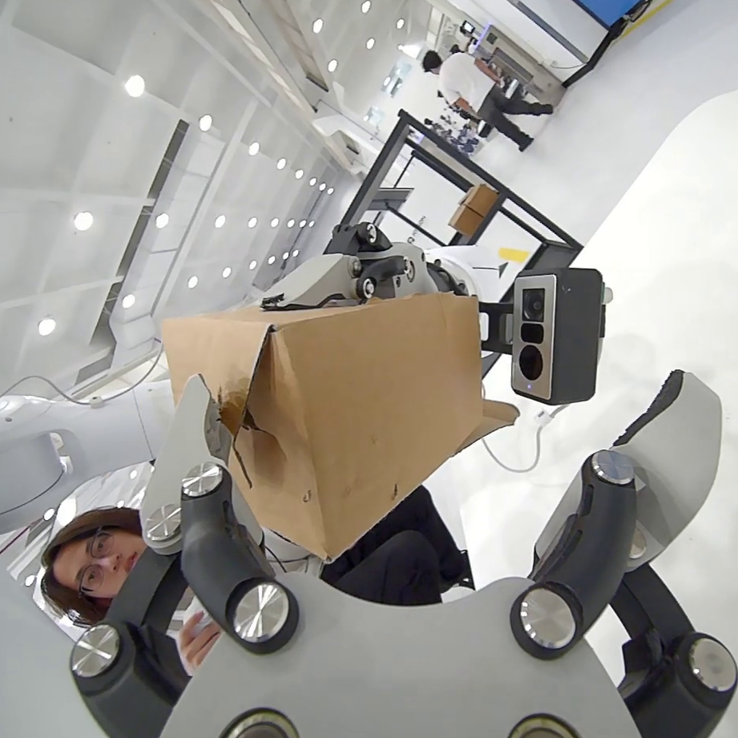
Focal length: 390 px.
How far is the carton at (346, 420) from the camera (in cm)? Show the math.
Real size ≈ 7.8 cm
Opposite edges: (330, 307), (363, 533)
Size in the image = √((363 − 330)² + (533 − 307)²) = 228 px
Depth = focal length × real size / size in the image = 390 × 7.8 / 228 = 13.3 cm
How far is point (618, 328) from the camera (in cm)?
40.2
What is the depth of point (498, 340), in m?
0.245
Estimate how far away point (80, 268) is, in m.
3.670
